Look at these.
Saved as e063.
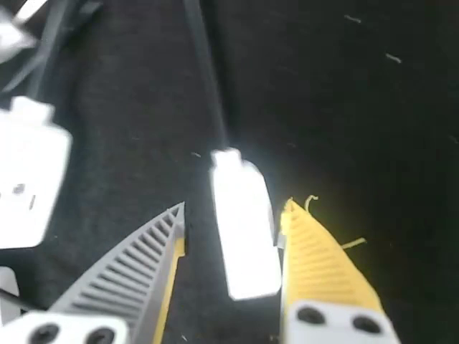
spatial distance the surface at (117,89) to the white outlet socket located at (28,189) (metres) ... 0.051
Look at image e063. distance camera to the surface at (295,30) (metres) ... 0.133
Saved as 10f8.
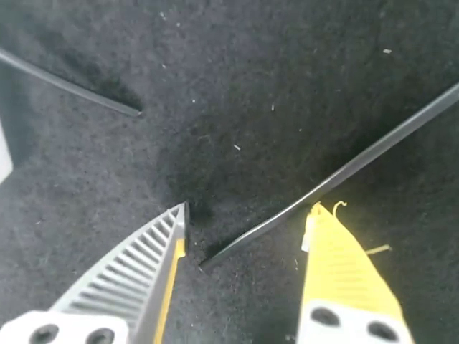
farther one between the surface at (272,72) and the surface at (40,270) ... surface at (40,270)
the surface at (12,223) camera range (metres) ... 0.120
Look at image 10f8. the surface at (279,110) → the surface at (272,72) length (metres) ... 0.012
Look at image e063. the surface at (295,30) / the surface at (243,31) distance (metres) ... 0.021
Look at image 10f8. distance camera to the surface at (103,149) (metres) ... 0.111
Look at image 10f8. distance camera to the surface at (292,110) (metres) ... 0.108
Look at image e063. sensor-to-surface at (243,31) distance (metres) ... 0.133
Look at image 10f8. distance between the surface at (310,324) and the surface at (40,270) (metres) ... 0.106
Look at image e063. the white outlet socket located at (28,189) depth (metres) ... 0.123
